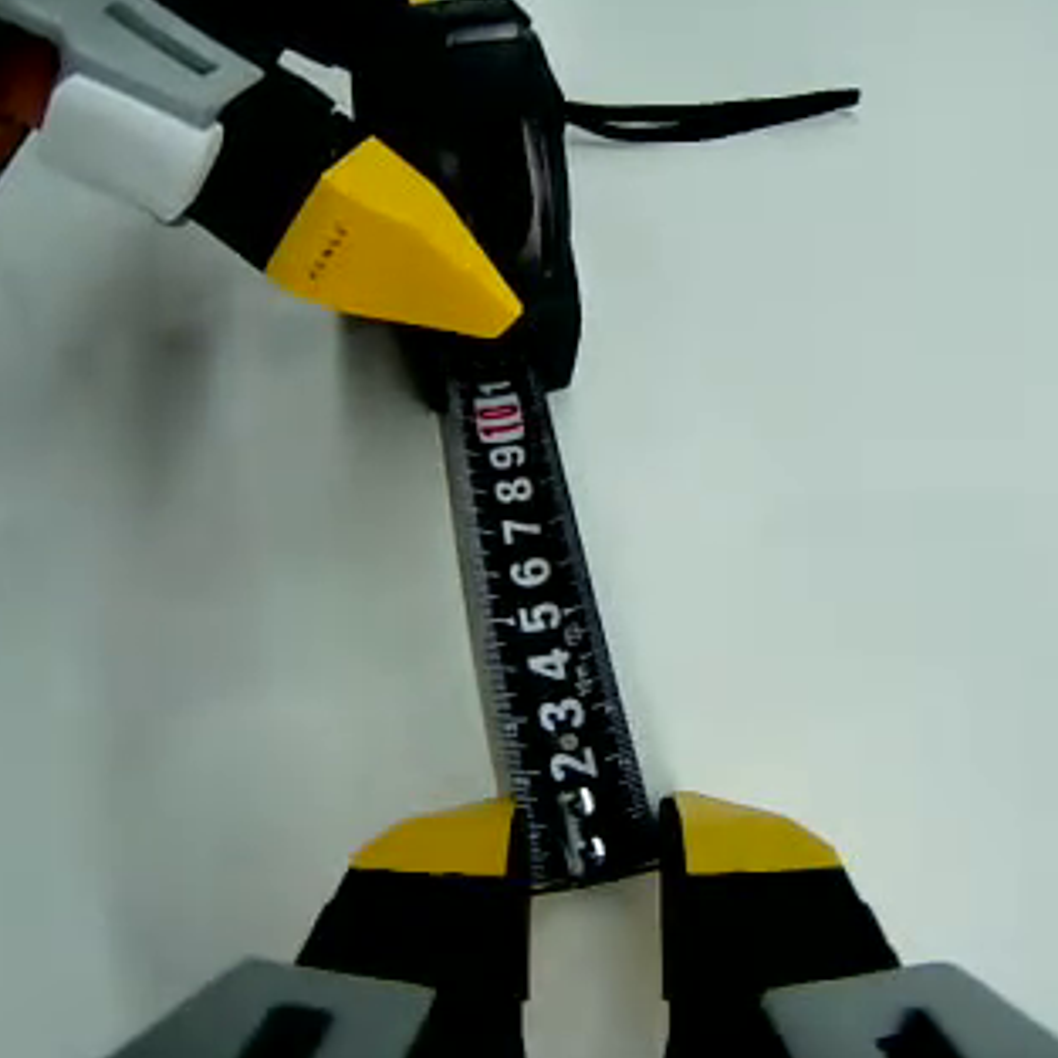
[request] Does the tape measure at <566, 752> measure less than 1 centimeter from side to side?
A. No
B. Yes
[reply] A
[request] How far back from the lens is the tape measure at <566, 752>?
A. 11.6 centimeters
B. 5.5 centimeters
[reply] A
